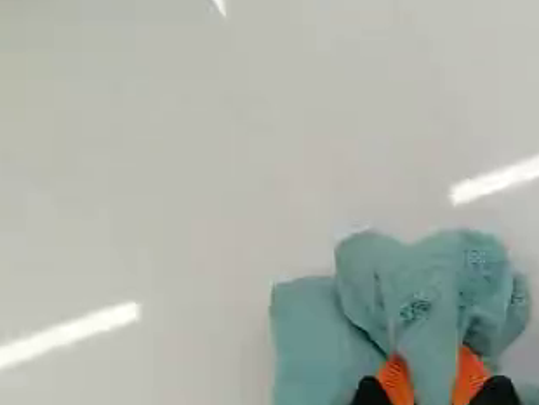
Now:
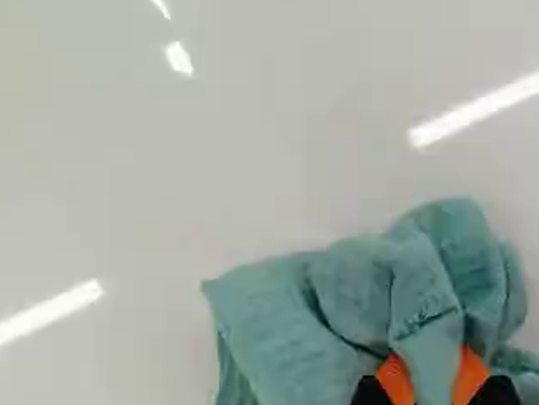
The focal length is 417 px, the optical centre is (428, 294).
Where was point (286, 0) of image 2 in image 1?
[459, 169]
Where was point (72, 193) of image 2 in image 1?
[268, 322]
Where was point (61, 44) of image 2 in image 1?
[268, 188]
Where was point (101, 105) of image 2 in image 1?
[299, 245]
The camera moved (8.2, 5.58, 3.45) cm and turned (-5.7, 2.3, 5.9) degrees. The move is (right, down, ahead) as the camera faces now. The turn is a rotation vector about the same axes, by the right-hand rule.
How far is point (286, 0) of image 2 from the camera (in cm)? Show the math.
Match in image 1: (459, 169)
Lens distortion: small
With the camera's turn undone = (459, 169) rotated by (5.7, -2.3, -5.9) degrees = (427, 121)
Disparity in x = 427 − 286 = 141 px
Pixels from centre = 427 − 428 = -1 px
Depth = (focal length × move right − pixels from centre × move ahead) / disparity = (417 × 8.2 − (-1) × 3.45) / 141 = (3419.4 − (-3.45)) / 141 = 3422.85 / 141 = 24.3 cm
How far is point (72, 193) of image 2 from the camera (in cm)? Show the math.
Match in image 1: (268, 322)
Lens distortion: too large to triangulate
Depth ≈ 21.9 cm
